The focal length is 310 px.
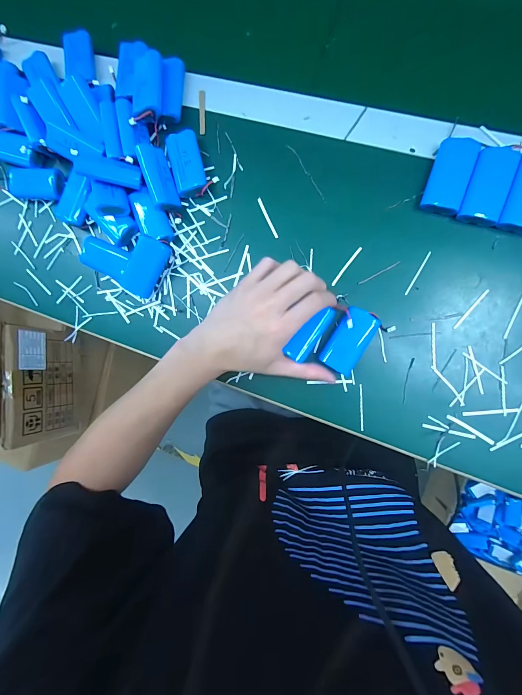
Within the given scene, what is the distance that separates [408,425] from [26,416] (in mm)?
604

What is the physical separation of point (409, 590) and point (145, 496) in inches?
42.52

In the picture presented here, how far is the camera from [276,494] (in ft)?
1.28

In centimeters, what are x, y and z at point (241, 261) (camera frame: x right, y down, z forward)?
(-2.2, -10.1, 36.3)

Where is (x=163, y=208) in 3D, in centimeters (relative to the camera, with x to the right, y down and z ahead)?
(-11.2, -16.0, 35.7)

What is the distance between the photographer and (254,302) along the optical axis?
291 mm

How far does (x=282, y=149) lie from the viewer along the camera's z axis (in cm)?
35.1

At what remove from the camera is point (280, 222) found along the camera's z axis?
35.4 cm

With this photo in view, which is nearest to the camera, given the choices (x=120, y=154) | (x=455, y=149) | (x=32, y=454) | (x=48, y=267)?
(x=455, y=149)

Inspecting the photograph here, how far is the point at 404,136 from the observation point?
12.87 inches

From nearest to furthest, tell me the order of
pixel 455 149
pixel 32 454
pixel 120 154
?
pixel 455 149
pixel 120 154
pixel 32 454

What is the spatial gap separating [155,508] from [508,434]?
39.1 cm

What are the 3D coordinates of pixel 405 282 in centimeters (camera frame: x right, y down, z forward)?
(15.3, -6.9, 32.9)

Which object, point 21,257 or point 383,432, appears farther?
point 21,257

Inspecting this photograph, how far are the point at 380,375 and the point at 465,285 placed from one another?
0.411 ft

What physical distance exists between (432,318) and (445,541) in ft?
0.76

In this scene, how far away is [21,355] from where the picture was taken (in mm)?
544

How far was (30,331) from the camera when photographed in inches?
22.02

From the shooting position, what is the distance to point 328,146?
34.3cm

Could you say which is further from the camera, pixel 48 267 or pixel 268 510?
pixel 48 267

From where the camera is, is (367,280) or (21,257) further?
(21,257)

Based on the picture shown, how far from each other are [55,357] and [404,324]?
0.62m

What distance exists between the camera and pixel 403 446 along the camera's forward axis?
33.0 cm
